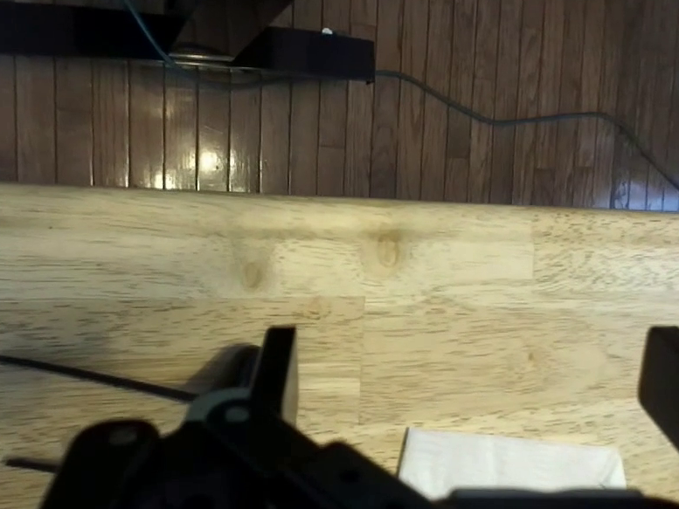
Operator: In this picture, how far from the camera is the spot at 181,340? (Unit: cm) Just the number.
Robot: 27.5
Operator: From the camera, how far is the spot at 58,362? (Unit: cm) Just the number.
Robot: 25.8
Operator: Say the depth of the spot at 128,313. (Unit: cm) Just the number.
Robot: 26.6
